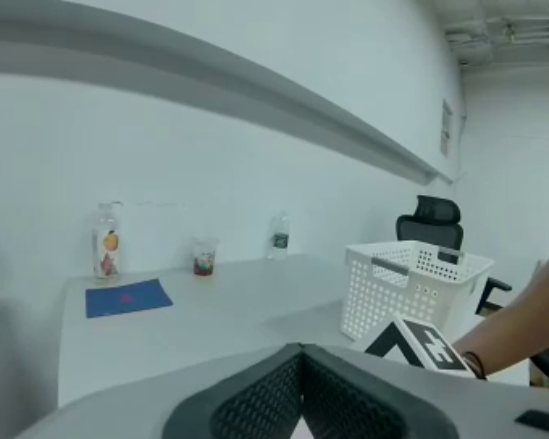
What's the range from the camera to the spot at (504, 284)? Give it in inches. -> 39.4 inches.
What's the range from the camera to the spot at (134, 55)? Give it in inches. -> 25.1 inches.
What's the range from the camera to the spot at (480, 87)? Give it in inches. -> 86.2 inches.
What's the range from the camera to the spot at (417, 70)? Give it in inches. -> 58.9 inches.
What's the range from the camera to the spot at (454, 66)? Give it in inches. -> 83.3 inches.
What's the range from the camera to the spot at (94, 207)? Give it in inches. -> 25.7 inches.
